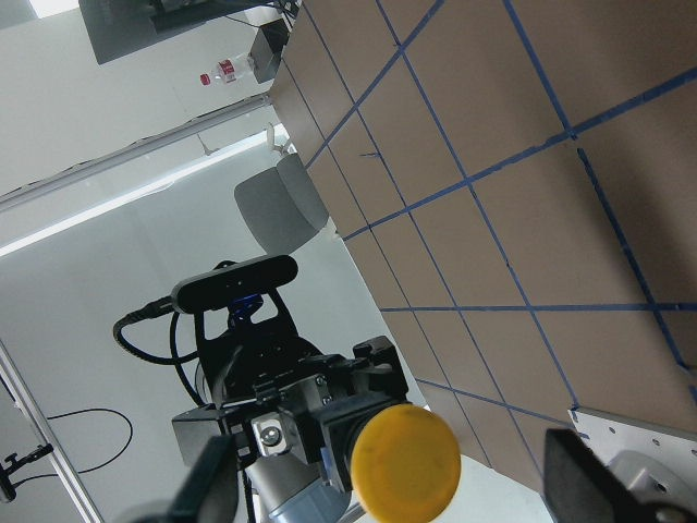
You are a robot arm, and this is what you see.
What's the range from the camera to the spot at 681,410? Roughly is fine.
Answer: It's roughly 0.7 meters from the lens.
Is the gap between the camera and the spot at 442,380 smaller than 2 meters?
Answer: yes
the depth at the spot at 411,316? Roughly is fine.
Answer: Its depth is about 1.3 meters.
